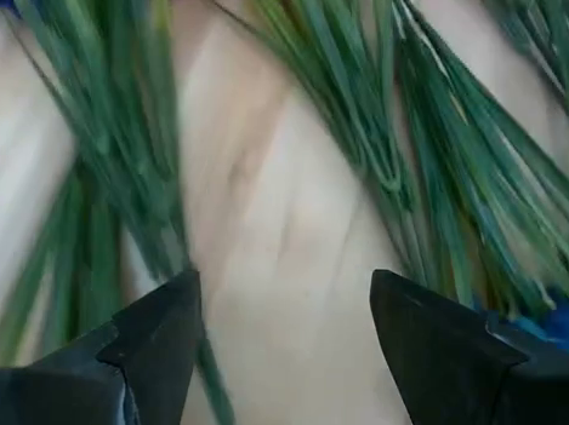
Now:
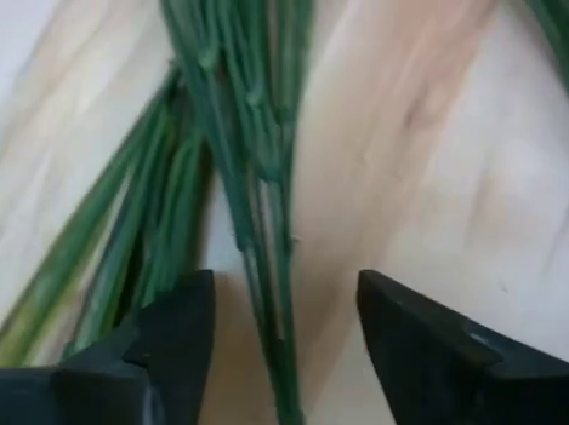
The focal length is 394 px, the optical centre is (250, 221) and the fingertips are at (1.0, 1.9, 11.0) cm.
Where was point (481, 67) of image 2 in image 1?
[280, 135]
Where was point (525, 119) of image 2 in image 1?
[312, 169]
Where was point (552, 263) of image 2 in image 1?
[338, 273]
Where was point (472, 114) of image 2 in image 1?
[277, 168]
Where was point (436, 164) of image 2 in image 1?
[253, 207]
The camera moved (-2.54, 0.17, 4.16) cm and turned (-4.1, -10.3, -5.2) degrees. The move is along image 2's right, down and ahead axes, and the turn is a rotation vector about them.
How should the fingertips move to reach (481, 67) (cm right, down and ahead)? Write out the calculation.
Same point in image 1: (280, 135)
Lens distortion: small
Corrected for the turn = (280, 135) rotated by (4.1, 10.3, 5.2) degrees = (364, 108)
Disparity in x = 364 − 481 = -117 px
Pixels from centre = 364 − 250 = 114 px
Depth = (focal length × move right − pixels from centre × move ahead) / disparity = (394 × (-2.54) − 114 × 4.16) / (-117) = (-1000.76 − 474.24) / (-117) = -1475 / (-117) = 12.6 cm
Right of the camera = (x − centre x) × depth / focal length = (481 − 250) × 12.6 / 394 = 7.4 cm
Down from the camera = (y − centre y) × depth / focal length = (67 − 221) × 12.6 / 394 = -4.9 cm
Offset = (right, down, depth) − fingertips = (7.4, -4.9, 12.6) − (1.0, 1.9, 11.0) = (6.4, -6.8, 1.6) cm
If I closed now, would that point be between the fingertips? no
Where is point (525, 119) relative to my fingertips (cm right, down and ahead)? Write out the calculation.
Same point in image 1: (312, 169)
Lens distortion: small
Corrected for the turn = (312, 169) rotated by (4.1, 10.3, 5.2) degrees = (395, 146)
Disparity in x = 395 − 525 = -130 px
Pixels from centre = 395 − 250 = 145 px
Depth = (focal length × move right − pixels from centre × move ahead) / disparity = (394 × (-2.54) − 145 × 4.16) / (-130) = (-1000.76 − 603.2) / (-130) = -1603.96 / (-130) = 12.3 cm
Right of the camera = (x − centre x) × depth / focal length = (525 − 250) × 12.3 / 394 = 8.6 cm
Down from the camera = (y − centre y) × depth / focal length = (119 − 221) × 12.3 / 394 = -3.2 cm
Offset = (right, down, depth) − fingertips = (8.6, -3.2, 12.3) − (1.0, 1.9, 11.0) = (7.6, -5.1, 1.3) cm
If I closed now, would that point be between the fingertips? no
